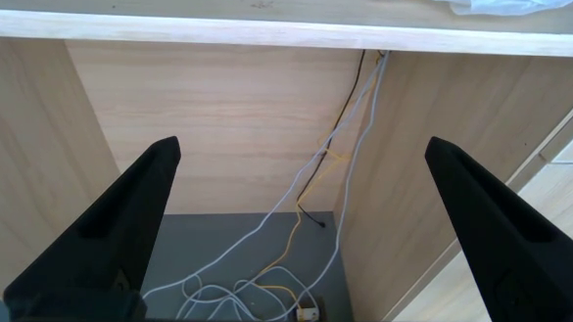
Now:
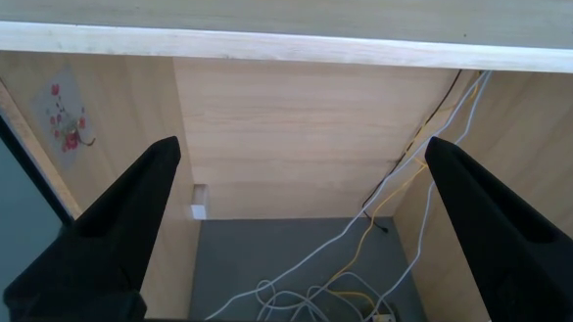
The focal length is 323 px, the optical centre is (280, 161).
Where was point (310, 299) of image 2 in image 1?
[235, 293]
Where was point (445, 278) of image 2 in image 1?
[363, 272]
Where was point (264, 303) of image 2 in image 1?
[189, 297]
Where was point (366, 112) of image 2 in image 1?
[277, 104]
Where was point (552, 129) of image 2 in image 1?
[424, 117]
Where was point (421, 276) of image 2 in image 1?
[349, 270]
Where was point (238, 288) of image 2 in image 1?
[165, 279]
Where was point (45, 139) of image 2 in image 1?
out of view
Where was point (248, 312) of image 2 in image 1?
[172, 303]
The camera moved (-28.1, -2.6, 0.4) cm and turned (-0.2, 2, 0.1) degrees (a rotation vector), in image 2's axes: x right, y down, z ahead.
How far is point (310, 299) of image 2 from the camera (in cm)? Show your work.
Same point in image 1: (235, 293)
Lens distortion: small
Without the rotation = (235, 293) rotated by (0.2, -2, -0.1) degrees = (224, 292)
Shift in x = 224 - 310 = -86 px
Pixels from centre = 224 - 280 = -56 px
Depth = (focal length * move right - pixels from centre * move ahead) / shift = (323 * (-28.1) - (-56) * 0.4) / (-86) = (-9076.3 - (-22.4)) / (-86) = -9053.9 / (-86) = 105.3 cm
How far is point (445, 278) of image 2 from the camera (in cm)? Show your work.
Same point in image 1: (363, 272)
Lens distortion: small
Without the rotation = (363, 272) rotated by (0.2, -2, -0.1) degrees = (351, 270)
Shift in x = 351 - 445 = -94 px
Pixels from centre = 351 - 280 = 71 px
Depth = (focal length * move right - pixels from centre * move ahead) / shift = (323 * (-28.1) - 71 * 0.4) / (-94) = (-9076.3 - 28.4) / (-94) = -9104.7 / (-94) = 96.9 cm
